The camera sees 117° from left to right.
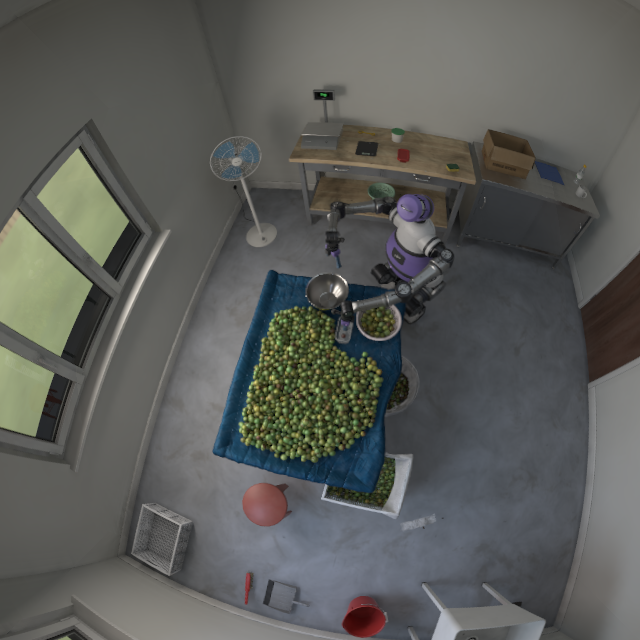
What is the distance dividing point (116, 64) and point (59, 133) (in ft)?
1.995

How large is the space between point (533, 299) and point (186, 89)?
358.7 cm

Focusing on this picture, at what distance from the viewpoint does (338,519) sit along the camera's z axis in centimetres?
191.8

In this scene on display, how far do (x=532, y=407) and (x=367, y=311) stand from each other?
5.512 ft

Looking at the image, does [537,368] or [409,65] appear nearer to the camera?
[409,65]

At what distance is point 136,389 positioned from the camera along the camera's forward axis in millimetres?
2079

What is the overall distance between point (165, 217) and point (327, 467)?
6.827 ft

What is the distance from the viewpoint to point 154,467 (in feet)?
7.058

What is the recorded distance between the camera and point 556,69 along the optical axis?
135.8 cm

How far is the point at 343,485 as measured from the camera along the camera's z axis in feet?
4.867

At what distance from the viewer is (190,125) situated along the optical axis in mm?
2077

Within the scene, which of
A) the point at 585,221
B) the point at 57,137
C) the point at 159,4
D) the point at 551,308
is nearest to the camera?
the point at 57,137

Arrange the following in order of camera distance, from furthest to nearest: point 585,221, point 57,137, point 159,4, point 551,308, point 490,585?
1. point 551,308
2. point 585,221
3. point 490,585
4. point 159,4
5. point 57,137

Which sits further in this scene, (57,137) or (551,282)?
(551,282)

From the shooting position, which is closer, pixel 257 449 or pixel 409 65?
pixel 257 449

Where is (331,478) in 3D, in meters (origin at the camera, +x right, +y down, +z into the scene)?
(0.060, 0.833, 1.501)

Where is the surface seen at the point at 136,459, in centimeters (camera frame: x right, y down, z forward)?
(-150.5, 114.4, 208.6)

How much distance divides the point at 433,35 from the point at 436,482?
3.320 metres

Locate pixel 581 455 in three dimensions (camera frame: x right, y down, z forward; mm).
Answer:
(2251, 1166, 1849)

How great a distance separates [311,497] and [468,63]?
3487 millimetres

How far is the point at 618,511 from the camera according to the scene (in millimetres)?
1228

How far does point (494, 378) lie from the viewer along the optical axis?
225.8 centimetres

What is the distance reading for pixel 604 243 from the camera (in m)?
2.029
